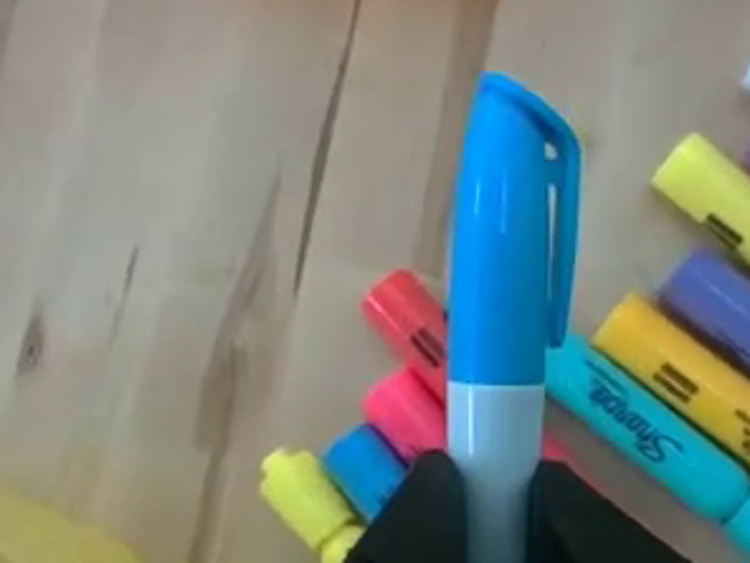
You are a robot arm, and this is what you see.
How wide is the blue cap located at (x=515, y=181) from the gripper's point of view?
~1.5 centimetres.
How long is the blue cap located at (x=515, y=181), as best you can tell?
~3.4 centimetres.
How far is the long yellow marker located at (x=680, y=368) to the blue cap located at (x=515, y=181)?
~14.0 centimetres.
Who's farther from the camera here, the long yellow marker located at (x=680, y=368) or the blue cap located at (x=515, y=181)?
The long yellow marker.
